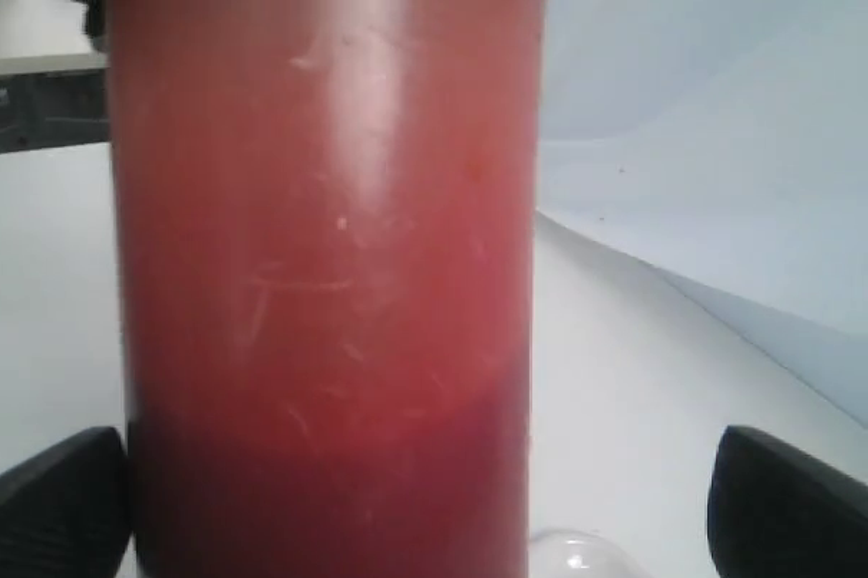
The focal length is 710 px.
Operator: gap between jaw tips and the bottle seen at (324, 287)? No need to be exact. Spell it out.
Robot: Five centimetres.
